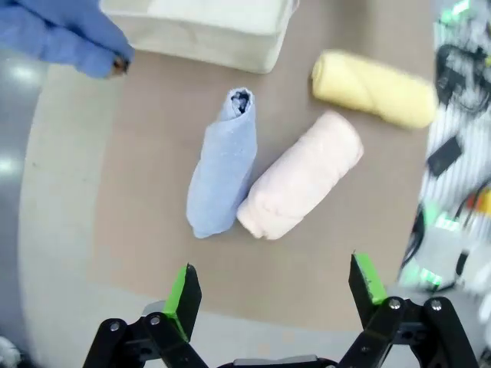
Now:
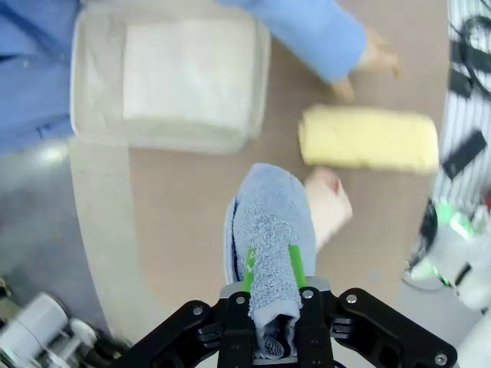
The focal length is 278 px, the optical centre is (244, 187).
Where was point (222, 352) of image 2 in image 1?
on the gripper
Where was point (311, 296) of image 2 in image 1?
on the gripper
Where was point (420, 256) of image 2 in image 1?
[410, 257]
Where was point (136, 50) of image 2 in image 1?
out of view
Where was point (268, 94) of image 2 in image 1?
[285, 42]
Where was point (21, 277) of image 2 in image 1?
out of view
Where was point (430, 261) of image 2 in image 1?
[419, 263]
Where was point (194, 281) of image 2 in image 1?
[159, 246]
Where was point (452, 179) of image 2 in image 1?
[436, 177]
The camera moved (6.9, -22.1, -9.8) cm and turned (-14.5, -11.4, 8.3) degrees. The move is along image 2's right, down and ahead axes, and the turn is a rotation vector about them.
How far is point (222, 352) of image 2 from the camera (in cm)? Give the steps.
Same point in image 1: it moves with the camera, so can't triangulate
Depth ~ 7.9 cm
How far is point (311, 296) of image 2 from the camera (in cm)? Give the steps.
Same point in image 1: it moves with the camera, so can't triangulate
Depth ~ 10.5 cm
